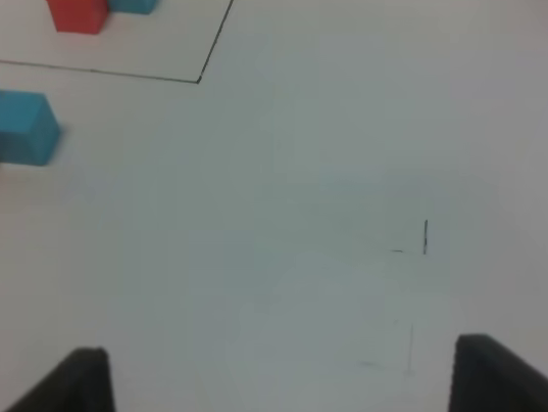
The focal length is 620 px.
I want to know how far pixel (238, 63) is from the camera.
55.0 cm

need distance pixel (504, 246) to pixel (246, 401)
20.5 cm

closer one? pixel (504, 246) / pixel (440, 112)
pixel (504, 246)

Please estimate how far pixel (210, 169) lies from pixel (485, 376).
38.1 cm

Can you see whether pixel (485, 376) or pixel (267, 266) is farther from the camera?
pixel (267, 266)

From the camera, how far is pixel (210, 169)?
47.0 cm

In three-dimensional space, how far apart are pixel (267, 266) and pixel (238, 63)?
21.5 cm

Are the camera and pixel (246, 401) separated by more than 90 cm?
no

